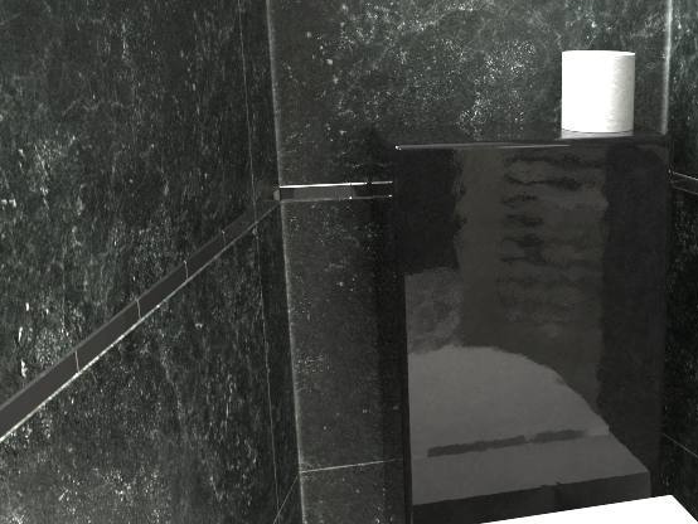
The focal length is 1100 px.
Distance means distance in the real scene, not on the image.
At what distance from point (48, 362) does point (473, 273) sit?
0.88 m

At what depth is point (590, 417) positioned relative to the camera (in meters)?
1.95

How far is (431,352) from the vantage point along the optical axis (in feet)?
6.17

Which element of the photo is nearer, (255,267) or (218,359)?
(218,359)

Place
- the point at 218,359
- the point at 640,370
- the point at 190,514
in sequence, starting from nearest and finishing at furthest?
the point at 190,514
the point at 218,359
the point at 640,370

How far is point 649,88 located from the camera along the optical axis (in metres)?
2.07

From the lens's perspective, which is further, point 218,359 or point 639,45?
point 639,45

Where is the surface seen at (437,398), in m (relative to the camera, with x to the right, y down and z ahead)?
(0.15, 0.24, 1.90)

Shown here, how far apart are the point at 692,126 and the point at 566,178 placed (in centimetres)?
34

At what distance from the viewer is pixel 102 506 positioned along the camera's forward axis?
124 cm

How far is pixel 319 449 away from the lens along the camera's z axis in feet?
7.07

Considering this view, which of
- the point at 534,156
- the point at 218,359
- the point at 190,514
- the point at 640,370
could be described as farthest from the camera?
the point at 640,370

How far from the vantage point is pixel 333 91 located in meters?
2.00

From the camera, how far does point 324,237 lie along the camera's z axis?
206 cm

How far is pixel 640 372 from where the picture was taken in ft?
6.39

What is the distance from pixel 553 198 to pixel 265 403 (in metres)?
0.60

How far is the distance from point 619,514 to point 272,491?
0.61m

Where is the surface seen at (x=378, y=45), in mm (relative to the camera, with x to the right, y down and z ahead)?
(56, -377, 1987)

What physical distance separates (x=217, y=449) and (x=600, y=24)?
1.04 metres

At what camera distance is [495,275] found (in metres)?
1.86

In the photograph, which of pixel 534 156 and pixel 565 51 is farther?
pixel 565 51

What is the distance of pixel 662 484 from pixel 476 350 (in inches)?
25.3

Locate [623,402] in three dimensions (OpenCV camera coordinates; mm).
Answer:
(494, 255, 1958)
